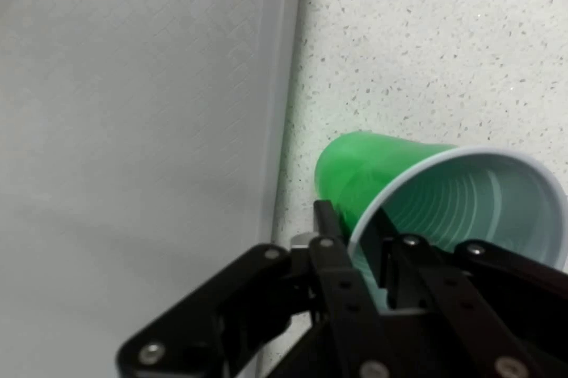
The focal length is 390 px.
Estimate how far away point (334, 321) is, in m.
0.086
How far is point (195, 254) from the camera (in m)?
0.273
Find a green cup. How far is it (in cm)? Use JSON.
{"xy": [438, 202], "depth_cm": 19.9}
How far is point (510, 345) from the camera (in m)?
0.076
